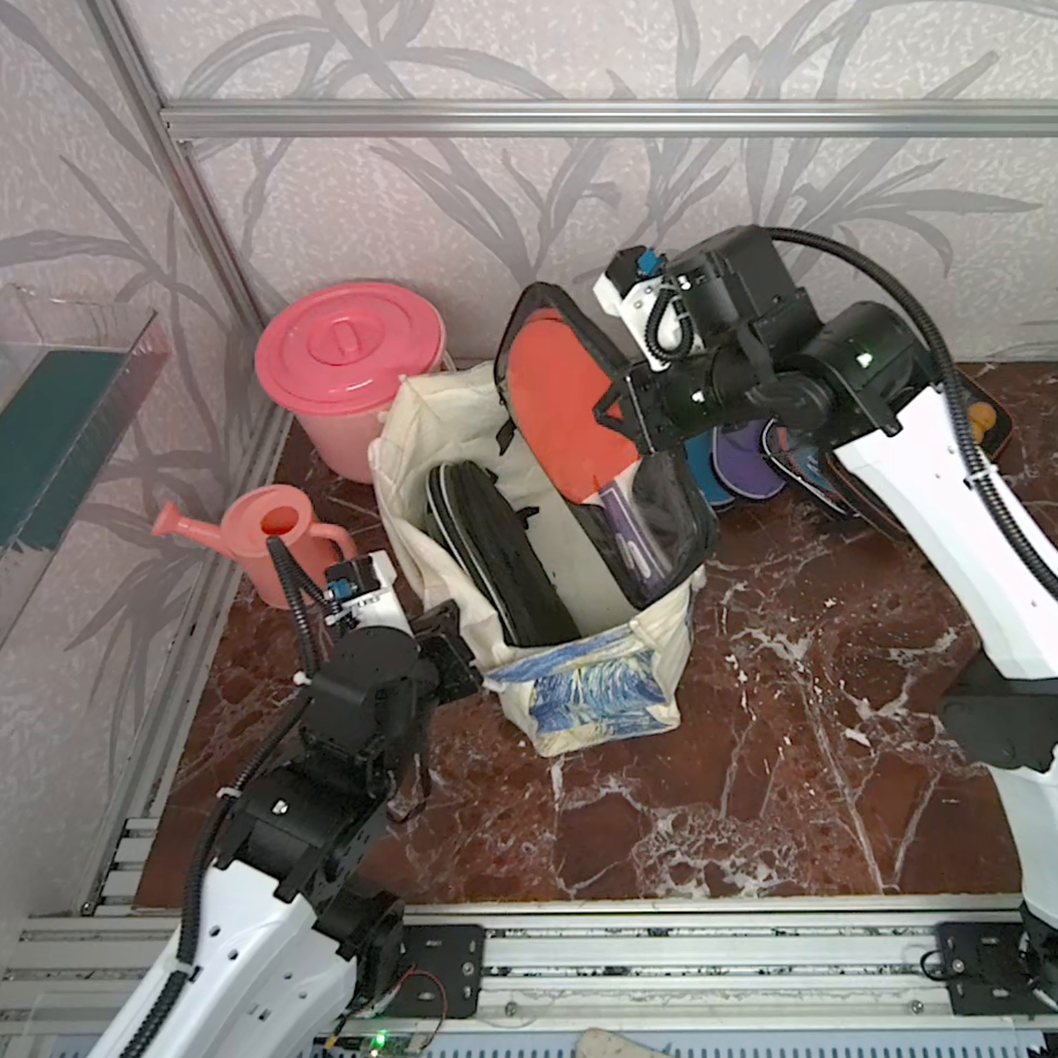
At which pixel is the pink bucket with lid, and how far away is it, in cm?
(319, 351), 98.9 cm
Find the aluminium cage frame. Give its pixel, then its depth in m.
(262, 385), 0.966 m
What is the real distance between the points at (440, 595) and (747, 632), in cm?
36.4
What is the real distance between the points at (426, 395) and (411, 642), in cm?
34.4
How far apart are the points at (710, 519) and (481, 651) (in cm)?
26.3
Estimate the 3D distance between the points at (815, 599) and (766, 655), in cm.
9.5
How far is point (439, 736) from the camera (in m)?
0.889
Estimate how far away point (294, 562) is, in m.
0.640
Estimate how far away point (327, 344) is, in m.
0.994
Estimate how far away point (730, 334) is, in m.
0.542
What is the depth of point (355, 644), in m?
0.589
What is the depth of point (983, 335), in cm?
124.9
